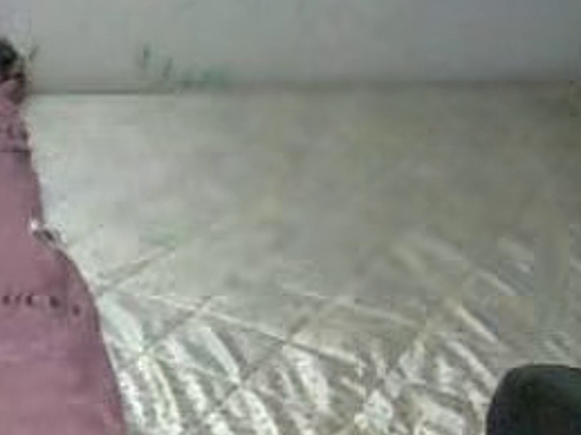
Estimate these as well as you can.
Which is farther out, the surface at <254, 290> or the surface at <220, 155>? Tell me briefly.

The surface at <220, 155> is deeper.

How far back from the lens is the surface at <348, 149>? Roughly is fine. Tell me briefly.

About 54 inches from the camera.

If I'm looking through this camera, how far away is the surface at <555, 270>? Roughly is fine. Tell me briefly.

It's about 42 inches away.

Report the depth value at the surface at <526, 400>. Roughly is fine. Tell me briefly.

It's roughly 4 inches from the lens.

How far away does the surface at <7, 126> sit from the point where this was shot? Roughly is fine. Tell me briefly.

Estimated at 47 inches.

Estimate the true distance between the surface at <254, 290> and the surface at <7, 126>. Roughly is fine. Tell me briefly.

Best guess: 18 inches.

Report the depth value at the surface at <454, 261>. Roughly is fine. Tell me briefly.

The depth is 41 inches.

